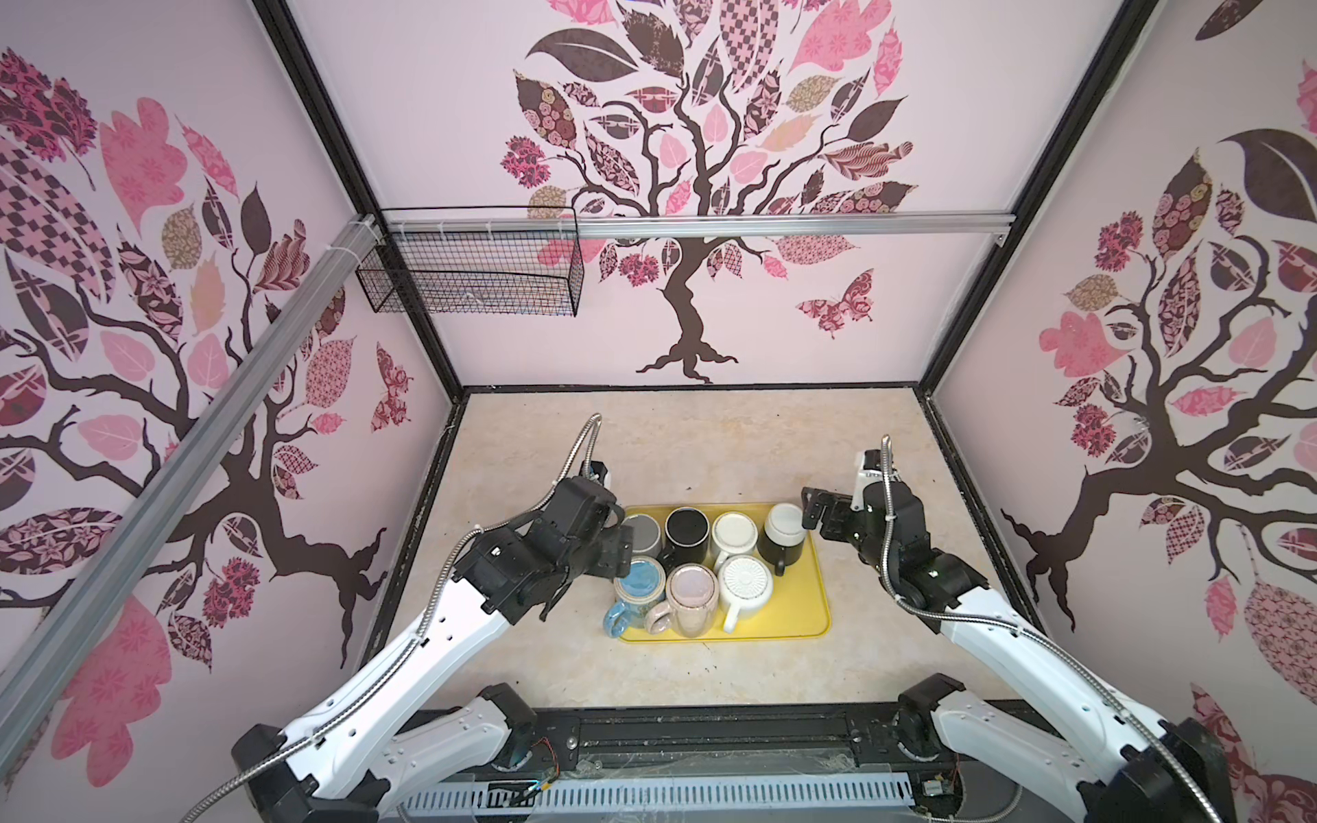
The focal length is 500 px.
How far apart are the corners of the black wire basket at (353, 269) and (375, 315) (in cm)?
8.2
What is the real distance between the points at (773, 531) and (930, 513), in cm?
38.8
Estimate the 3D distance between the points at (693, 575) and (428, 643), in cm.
44.8
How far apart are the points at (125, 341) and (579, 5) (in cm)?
69.7
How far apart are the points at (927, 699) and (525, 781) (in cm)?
57.3
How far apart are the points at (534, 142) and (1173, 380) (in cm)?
102.0
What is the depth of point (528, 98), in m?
0.792
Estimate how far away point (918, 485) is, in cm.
106.0
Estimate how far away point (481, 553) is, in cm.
48.5
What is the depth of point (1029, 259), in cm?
95.4
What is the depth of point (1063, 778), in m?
0.482
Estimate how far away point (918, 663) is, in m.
0.829
